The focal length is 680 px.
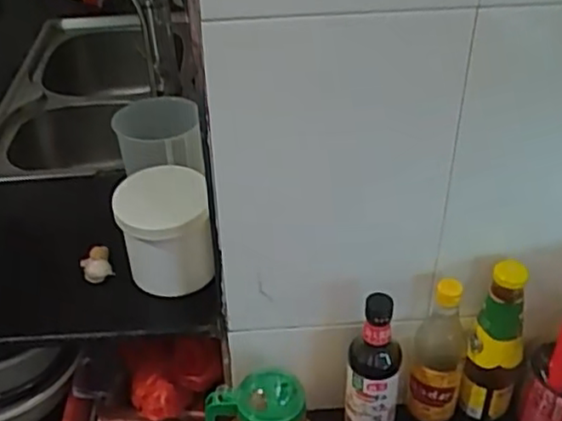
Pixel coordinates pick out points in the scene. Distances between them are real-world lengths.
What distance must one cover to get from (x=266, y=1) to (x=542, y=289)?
1.732ft

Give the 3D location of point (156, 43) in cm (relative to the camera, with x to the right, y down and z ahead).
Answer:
(-26.4, -35.5, 145.3)

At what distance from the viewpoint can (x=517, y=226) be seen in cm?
103.6

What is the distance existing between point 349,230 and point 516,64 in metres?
0.456

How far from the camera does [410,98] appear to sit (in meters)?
0.835

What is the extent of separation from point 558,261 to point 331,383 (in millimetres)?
344

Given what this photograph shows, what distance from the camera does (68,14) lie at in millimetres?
1990

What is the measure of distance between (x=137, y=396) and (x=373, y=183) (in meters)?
0.477

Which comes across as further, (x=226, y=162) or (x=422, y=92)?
(x=226, y=162)

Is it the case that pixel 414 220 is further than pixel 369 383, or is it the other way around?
pixel 414 220

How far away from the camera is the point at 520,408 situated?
0.893 m

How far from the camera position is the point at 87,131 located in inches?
57.53

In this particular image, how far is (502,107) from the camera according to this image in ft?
2.873

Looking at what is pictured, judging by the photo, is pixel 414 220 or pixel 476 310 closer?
pixel 476 310

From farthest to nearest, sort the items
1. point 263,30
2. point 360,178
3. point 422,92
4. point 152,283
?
1. point 360,178
2. point 152,283
3. point 422,92
4. point 263,30

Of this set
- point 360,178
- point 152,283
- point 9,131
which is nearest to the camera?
point 152,283

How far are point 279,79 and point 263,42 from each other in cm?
8.1

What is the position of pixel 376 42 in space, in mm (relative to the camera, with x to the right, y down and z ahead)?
(98, -173, 705)

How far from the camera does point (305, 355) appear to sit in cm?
93.6

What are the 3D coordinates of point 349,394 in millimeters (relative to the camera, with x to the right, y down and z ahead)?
(87, 231, 856)

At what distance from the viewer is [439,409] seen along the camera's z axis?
88.7 cm

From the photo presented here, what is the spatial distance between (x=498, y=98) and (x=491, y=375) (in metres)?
0.351

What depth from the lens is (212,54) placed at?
848 mm
